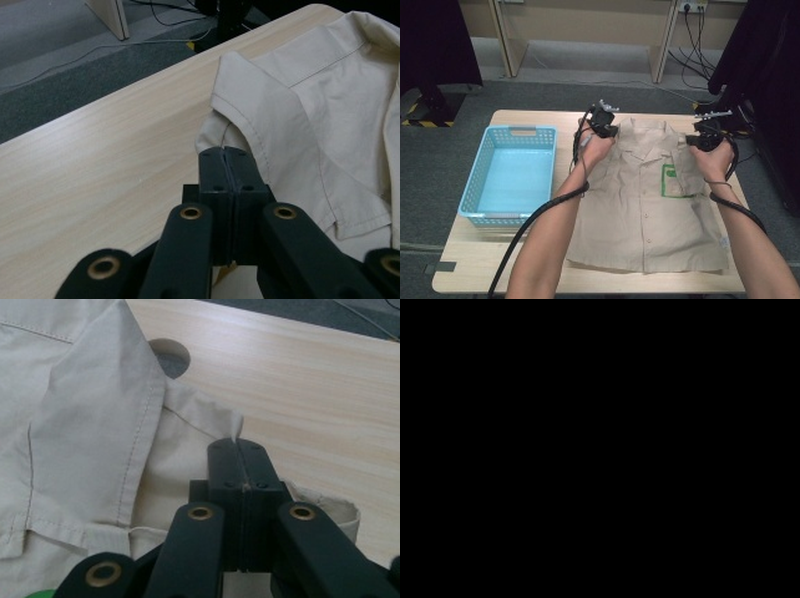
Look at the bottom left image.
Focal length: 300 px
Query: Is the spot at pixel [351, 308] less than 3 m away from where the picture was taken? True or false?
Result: true
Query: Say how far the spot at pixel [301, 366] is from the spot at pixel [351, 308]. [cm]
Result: The distance is about 134.2 cm.
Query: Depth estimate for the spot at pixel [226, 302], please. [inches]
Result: Depth: 52.0 in.
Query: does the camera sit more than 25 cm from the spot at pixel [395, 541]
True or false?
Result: false
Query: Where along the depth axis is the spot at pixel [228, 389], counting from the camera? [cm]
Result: About 24.6 cm from the camera.
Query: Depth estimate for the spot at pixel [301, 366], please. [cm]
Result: Around 26.0 cm.
